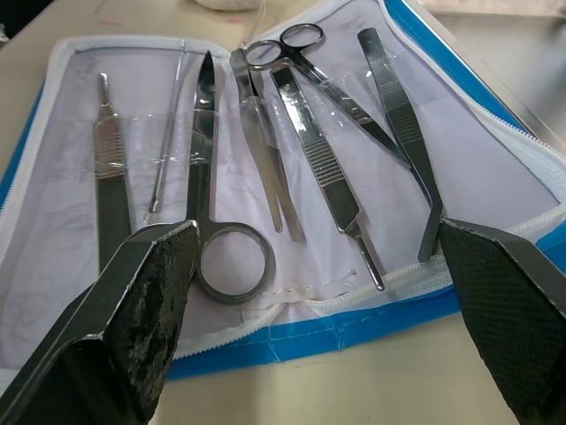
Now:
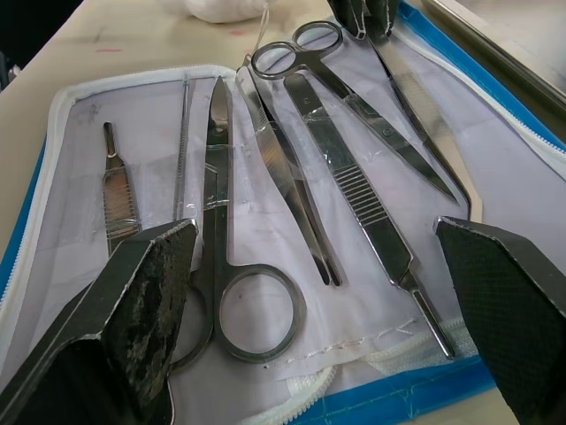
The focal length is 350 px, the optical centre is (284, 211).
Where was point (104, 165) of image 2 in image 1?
[97, 112]
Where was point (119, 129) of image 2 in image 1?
[114, 83]
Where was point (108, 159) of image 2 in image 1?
[101, 108]
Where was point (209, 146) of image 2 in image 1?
[197, 110]
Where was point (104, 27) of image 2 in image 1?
out of view
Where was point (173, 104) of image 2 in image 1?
[169, 69]
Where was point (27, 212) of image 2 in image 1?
[22, 147]
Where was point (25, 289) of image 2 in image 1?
[17, 213]
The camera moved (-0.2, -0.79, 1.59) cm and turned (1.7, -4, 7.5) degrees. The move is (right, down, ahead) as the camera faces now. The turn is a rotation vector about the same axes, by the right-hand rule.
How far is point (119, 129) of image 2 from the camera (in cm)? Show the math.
Match in image 1: (114, 83)
Lens distortion: small
Without the rotation = (114, 83) rotated by (-1.7, 4, -7.5) degrees = (131, 119)
Disparity in x = 131 - 119 = 12 px
Pixels from centre = 131 - 284 = -153 px
Depth = (focal length * move right - pixels from centre * move ahead) / disparity = (350 * (-0.2) - (-153) * 1.59) / 12 = (-70 - (-243.27)) / 12 = 173.27 / 12 = 14.4 cm
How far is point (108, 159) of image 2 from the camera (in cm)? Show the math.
Match in image 1: (101, 108)
Lens distortion: small
Without the rotation = (101, 108) rotated by (-1.7, 4, -7.5) degrees = (122, 145)
Disparity in x = 122 - 108 = 14 px
Pixels from centre = 122 - 284 = -162 px
Depth = (focal length * move right - pixels from centre * move ahead) / disparity = (350 * (-0.2) - (-162) * 1.59) / 14 = (-70 - (-257.58)) / 14 = 187.58 / 14 = 13.4 cm
